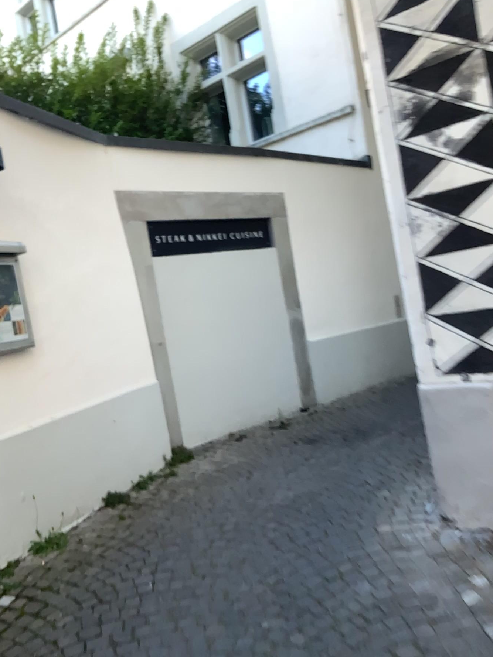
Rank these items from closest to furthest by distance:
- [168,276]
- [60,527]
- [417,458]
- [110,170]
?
[60,527], [417,458], [110,170], [168,276]

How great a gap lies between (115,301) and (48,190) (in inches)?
35.6

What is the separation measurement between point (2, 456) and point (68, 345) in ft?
2.77

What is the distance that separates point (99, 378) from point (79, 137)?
173 centimetres

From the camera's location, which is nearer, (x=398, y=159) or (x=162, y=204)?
(x=398, y=159)

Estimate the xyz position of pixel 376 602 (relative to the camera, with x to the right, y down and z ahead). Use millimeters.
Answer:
(486, 1028, 2272)

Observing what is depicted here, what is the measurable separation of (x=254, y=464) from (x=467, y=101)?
2658 mm

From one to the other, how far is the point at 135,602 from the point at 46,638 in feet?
1.18

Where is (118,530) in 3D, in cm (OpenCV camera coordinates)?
(-69, 110, 326)

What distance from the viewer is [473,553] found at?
253 cm

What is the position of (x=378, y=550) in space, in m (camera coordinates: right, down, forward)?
(0.58, 0.97, 2.65)

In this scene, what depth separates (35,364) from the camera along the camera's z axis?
338 cm

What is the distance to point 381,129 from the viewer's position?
2.71m

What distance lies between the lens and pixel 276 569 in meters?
2.60

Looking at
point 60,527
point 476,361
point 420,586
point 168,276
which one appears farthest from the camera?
point 168,276

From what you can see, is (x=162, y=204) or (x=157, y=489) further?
(x=162, y=204)

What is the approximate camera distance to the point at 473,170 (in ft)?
8.17

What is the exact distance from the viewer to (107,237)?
14.2ft

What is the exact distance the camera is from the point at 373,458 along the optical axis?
3.85m

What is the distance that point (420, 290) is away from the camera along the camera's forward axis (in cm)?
273

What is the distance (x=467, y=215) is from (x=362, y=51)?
2.95 ft

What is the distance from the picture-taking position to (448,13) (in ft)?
8.04
